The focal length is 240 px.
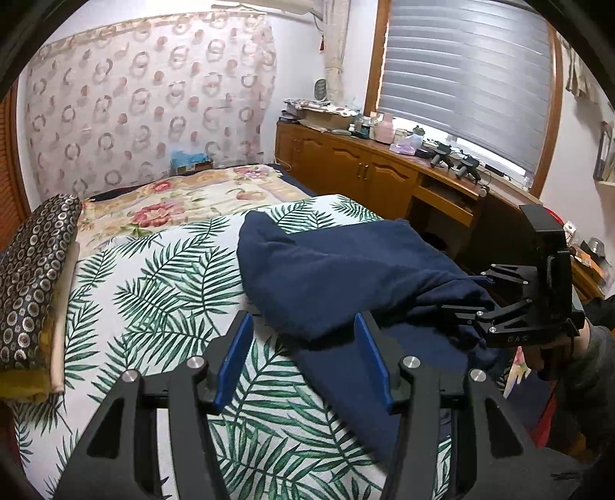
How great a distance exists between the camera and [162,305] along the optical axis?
23.3cm

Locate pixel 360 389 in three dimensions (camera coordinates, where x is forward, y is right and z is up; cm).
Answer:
(17.3, 4.7, -11.3)

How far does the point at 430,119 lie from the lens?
1377 mm

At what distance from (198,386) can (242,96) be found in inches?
87.30

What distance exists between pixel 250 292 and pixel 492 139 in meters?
1.752

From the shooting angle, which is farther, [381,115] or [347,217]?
[381,115]

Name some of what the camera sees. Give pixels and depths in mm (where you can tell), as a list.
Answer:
- leaf-print sheet [154,277]: 263 mm
- patterned cushion [27,277]
- floral blanket [162,208]: 952 mm

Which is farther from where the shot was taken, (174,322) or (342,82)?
(342,82)

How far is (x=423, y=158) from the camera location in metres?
1.336

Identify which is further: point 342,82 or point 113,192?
point 342,82

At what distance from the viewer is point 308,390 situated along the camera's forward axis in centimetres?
18.4

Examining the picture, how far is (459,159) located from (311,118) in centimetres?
119.4

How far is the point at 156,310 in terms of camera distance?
226 mm

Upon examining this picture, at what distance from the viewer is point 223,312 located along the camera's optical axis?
0.791ft

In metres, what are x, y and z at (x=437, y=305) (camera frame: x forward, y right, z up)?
(0.230, 0.146, -0.055)

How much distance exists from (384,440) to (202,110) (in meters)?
2.182

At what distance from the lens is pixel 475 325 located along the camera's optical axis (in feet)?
0.601

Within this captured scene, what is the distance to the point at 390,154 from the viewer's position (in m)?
1.278
